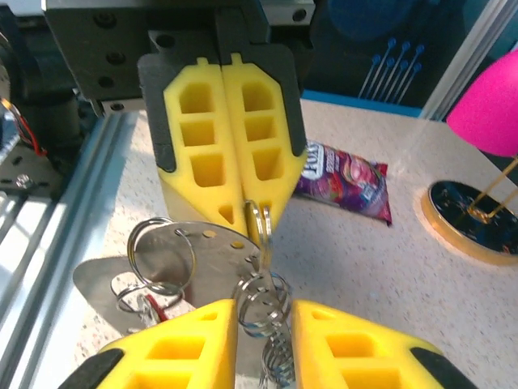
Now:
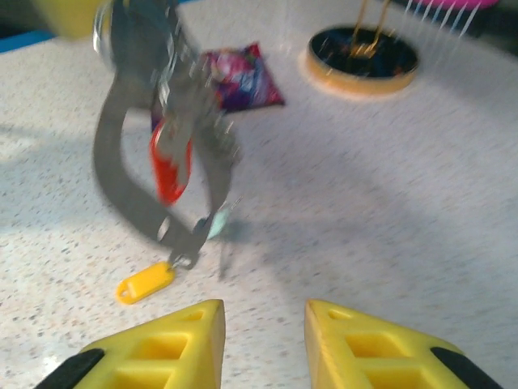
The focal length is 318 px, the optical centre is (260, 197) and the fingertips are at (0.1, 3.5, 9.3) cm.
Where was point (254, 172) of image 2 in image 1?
[343, 268]
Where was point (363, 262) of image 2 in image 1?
out of view
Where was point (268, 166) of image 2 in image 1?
[357, 269]
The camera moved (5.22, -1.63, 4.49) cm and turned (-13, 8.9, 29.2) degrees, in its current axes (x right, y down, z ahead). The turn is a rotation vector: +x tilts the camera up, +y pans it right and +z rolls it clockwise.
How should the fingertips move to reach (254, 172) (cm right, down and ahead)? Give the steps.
In image 1: (343, 268)
Lens distortion: small
With the camera's turn undone = (343, 268) rotated by (13, -8.9, -29.2) degrees = (298, 161)
Disparity in x = 298 - 254 = 44 px
Pixels from centre = 298 - 260 = 38 px
Depth = (focal length × move right - pixels from centre × move ahead) / disparity = (318 × 5.22 - 38 × 4.49) / 44 = (1659.96 - 170.62) / 44 = 1489.34 / 44 = 33.8 cm
Right of the camera = (x - centre x) × depth / focal length = (254 - 260) × 33.8 / 318 = -0.6 cm
Down from the camera = (y - centre y) × depth / focal length = (172 - 197) × 33.8 / 318 = -2.7 cm
From the fingertips = (right, down, depth) - fingertips = (-0.6, -2.7, 33.8) - (0.1, 3.5, 9.3) = (-0.7, -6.2, 24.5) cm
Between the fingers? no
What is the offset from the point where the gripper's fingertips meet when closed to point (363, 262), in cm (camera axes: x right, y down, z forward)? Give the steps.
In image 1: out of view, so can't triangulate
Estimated depth ≈ 27.1 cm
Right of the camera = (x - centre x) × depth / focal length = (363 - 260) × 27.1 / 318 = 8.8 cm
Down from the camera = (y - centre y) × depth / focal length = (262 - 197) × 27.1 / 318 = 5.5 cm
From the fingertips = (right, down, depth) - fingertips = (8.8, 5.5, 27.1) - (0.1, 3.5, 9.3) = (8.7, 2.0, 17.8) cm
Between the fingers? no
